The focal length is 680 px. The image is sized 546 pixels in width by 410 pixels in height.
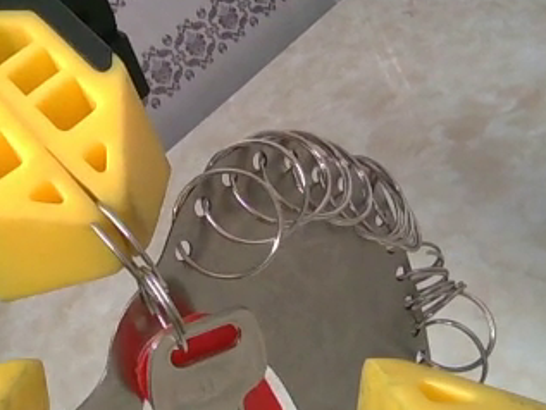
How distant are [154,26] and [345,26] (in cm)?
24.4

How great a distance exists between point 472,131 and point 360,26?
29.9 centimetres

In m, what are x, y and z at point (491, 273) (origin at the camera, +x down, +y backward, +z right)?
(0.045, -0.480, 0.146)

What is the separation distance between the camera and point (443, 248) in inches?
20.29

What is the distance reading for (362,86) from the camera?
732 millimetres

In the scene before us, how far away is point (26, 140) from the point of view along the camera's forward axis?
5.09 inches

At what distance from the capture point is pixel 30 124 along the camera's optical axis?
0.429 ft

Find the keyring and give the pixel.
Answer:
(329,293)

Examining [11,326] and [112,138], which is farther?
[11,326]

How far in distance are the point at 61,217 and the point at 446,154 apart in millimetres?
504

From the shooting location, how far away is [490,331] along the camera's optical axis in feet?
1.460

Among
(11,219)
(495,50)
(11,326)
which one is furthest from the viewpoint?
(11,326)

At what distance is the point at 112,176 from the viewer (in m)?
0.128

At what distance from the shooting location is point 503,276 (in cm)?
47.3

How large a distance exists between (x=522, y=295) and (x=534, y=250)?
0.124ft

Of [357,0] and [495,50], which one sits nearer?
[495,50]

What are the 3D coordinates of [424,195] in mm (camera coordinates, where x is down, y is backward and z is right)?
(-9, -566, 121)

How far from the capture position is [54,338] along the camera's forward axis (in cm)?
66.0
